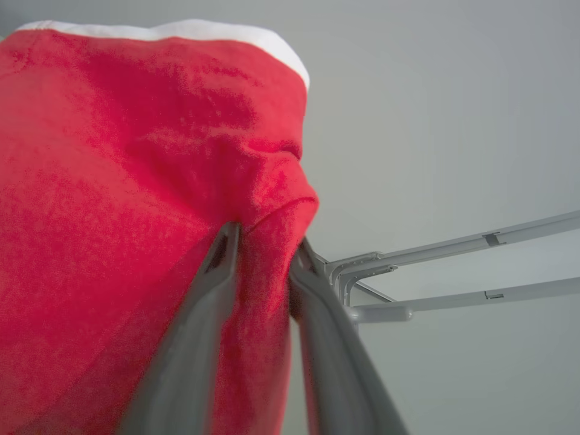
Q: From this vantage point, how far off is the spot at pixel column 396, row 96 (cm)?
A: 47.0
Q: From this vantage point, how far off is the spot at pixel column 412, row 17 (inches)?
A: 15.7
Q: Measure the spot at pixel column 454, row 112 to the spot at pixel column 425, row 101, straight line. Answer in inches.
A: 1.9
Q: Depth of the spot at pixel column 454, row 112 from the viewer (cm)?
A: 47.4
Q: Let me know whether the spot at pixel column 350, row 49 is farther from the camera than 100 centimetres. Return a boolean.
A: False
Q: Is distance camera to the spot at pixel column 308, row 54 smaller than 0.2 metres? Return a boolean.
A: False
